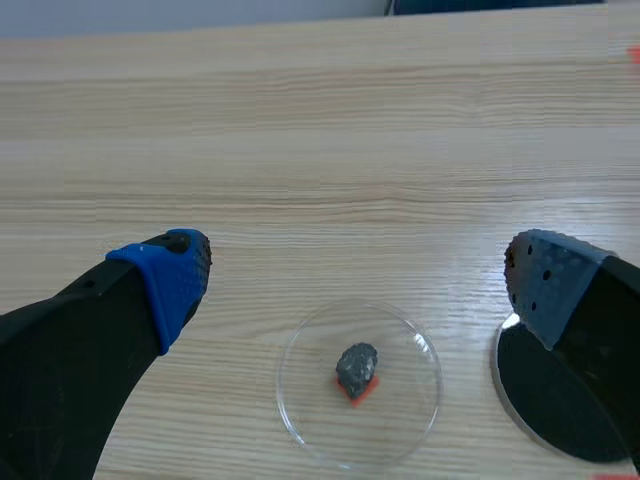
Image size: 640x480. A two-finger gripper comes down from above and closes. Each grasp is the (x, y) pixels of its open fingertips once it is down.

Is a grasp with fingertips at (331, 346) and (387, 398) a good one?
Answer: Yes

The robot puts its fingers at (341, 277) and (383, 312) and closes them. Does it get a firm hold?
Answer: No

